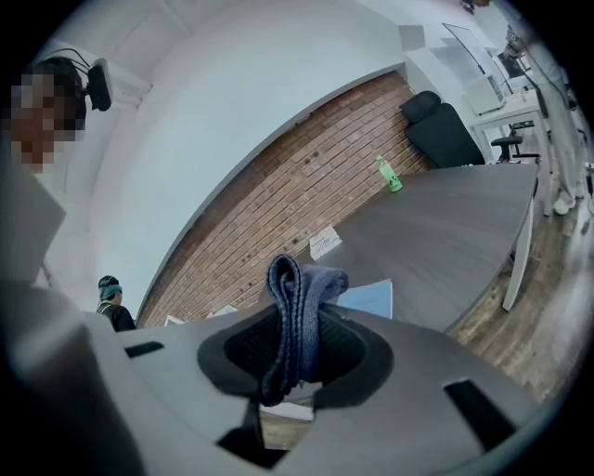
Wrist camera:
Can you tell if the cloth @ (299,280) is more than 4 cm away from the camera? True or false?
true
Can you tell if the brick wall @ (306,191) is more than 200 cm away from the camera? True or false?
false
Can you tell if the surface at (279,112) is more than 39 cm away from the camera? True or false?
true
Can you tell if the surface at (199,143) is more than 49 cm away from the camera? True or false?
true
